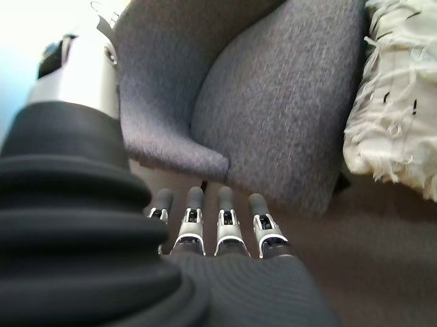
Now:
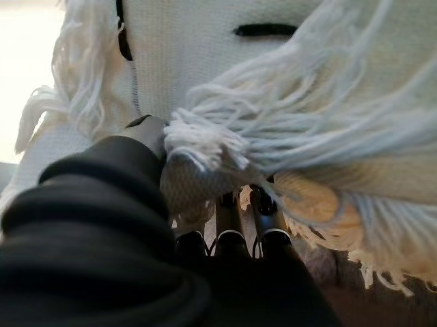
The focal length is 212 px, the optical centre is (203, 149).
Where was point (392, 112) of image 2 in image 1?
out of view
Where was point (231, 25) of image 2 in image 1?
out of view
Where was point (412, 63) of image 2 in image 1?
out of view
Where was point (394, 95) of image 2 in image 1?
out of view
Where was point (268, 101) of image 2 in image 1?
out of view
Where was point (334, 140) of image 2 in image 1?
out of view
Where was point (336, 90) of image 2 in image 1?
out of view
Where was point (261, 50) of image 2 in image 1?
out of view
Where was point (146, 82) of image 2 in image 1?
out of view
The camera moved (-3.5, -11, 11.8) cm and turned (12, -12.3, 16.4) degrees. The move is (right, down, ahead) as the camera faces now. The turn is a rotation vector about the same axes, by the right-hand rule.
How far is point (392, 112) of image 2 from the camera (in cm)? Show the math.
Match in image 1: out of view, so can't triangulate
Depth ≈ 7.7 cm
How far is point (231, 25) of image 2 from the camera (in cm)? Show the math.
Match in image 1: out of view, so can't triangulate
Depth ≈ 9.0 cm
